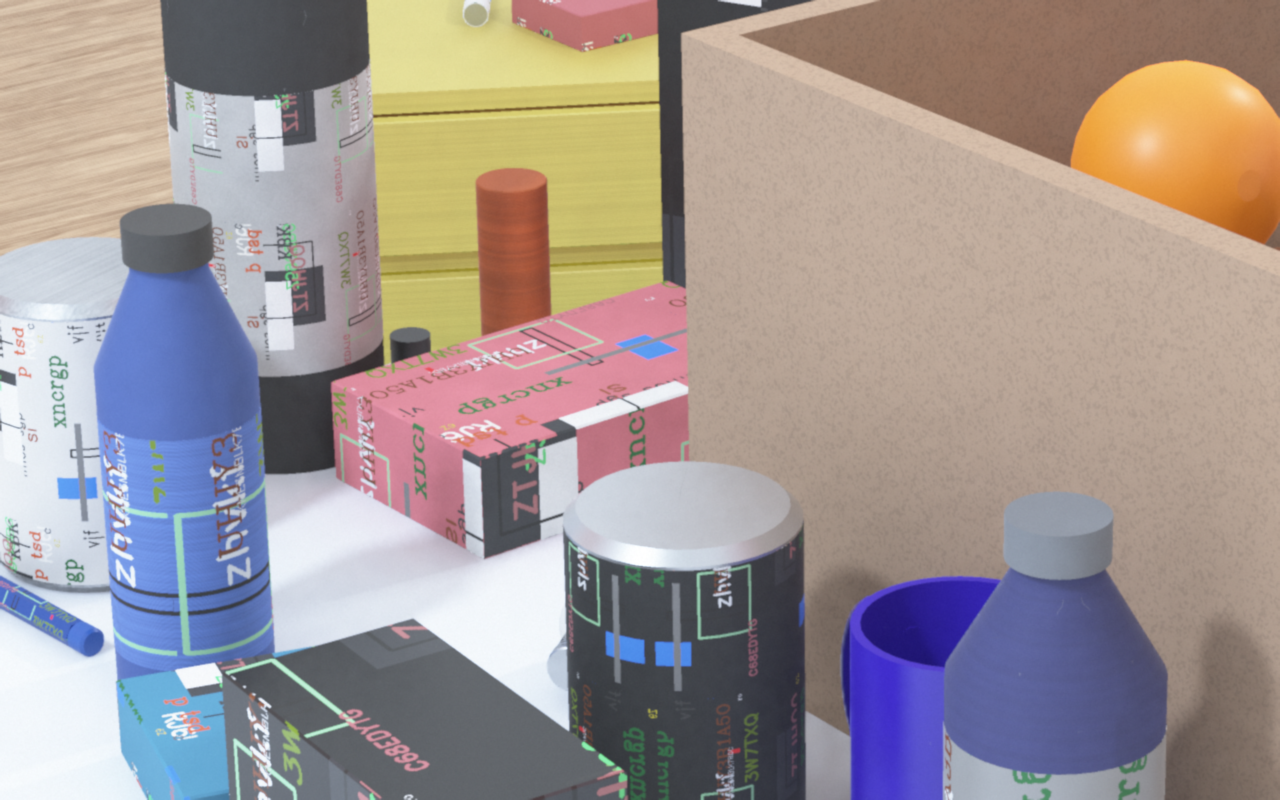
Which would the camera see as farther away: the cylinder near <513, 248> or point <457, 335>? Reply in plain English.
The farther one is point <457, 335>.
Measure how far the can near <689, 631> and the cylinder near <513, 248> are from each other. Reply in plain English.
That's roughly 1.4ft.
Would you say the bottle near <1055, 671> sits under 3ft away from the camera?
No.
Could you work out the distance between point <50, 653> and the bottle near <1055, 671>? Reply in plain English.
The distance is about 1.4ft.
How much farther from the viewer is point <21, 300> than point <1084, 496>? Reply in plain English.
About 1.0ft further away.
